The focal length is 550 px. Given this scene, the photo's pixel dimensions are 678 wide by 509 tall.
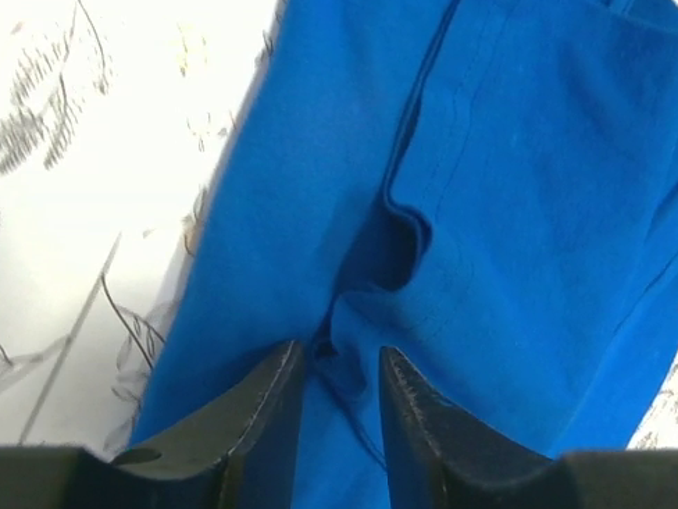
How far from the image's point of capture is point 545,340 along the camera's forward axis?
17.3cm

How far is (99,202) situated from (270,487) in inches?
2.75

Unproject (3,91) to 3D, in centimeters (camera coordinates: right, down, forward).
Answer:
(-6.3, -3.0, 10.4)

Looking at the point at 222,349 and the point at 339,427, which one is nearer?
the point at 222,349

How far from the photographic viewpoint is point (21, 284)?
11.1cm

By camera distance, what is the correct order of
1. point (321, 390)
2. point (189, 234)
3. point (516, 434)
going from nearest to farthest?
point (189, 234) < point (321, 390) < point (516, 434)

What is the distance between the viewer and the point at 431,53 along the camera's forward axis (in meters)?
0.152

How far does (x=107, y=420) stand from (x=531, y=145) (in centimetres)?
14.1

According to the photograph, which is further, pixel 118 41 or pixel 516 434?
pixel 516 434

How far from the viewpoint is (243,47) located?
0.129 meters

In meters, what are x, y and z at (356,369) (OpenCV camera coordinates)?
(0.005, 0.032, 0.151)

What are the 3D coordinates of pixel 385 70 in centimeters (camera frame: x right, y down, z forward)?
(1.2, -4.8, 14.5)

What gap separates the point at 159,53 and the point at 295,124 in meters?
0.034

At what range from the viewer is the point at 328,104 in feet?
0.453

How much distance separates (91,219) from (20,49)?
1.34 inches

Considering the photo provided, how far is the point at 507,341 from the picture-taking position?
16.2 cm

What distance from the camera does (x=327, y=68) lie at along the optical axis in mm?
136

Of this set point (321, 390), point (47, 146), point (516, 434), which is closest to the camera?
point (47, 146)

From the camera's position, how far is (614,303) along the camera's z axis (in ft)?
0.581

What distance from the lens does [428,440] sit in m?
0.080

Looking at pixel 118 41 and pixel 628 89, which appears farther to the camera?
pixel 628 89

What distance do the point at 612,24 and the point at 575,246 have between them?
67mm
